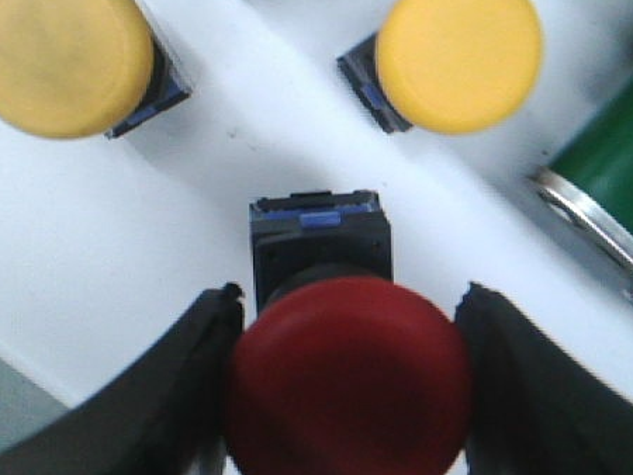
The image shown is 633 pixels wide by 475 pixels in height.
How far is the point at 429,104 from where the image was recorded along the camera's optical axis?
0.508ft

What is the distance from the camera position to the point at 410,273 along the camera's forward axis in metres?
0.243

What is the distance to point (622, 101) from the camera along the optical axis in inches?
6.68

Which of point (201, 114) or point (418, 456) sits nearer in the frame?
point (418, 456)

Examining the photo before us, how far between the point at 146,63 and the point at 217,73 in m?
0.074

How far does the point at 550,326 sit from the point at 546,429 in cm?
18.8

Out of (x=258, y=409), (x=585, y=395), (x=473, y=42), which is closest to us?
(x=585, y=395)

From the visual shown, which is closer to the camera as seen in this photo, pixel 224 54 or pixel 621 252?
pixel 621 252

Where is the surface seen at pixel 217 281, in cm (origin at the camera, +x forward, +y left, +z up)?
(23.9, 3.3, -1.5)

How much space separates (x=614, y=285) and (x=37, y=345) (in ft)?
0.657

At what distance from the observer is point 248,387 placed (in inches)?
4.09

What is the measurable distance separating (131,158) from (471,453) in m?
0.158

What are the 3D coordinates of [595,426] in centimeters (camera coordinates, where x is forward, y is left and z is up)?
(7.3, -2.9, -2.0)

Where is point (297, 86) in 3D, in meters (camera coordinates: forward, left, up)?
(0.227, 0.006, 0.050)

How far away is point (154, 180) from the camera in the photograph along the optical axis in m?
0.230

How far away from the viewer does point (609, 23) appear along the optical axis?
0.228 m

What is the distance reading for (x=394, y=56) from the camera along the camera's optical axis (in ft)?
0.500

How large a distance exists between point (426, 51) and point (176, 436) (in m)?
0.106

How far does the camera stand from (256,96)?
0.743 ft

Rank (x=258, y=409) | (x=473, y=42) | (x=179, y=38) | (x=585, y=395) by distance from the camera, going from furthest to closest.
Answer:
1. (x=179, y=38)
2. (x=473, y=42)
3. (x=258, y=409)
4. (x=585, y=395)

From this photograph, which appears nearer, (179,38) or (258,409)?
(258,409)

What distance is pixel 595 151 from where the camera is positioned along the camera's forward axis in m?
0.168

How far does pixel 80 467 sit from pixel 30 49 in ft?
0.355
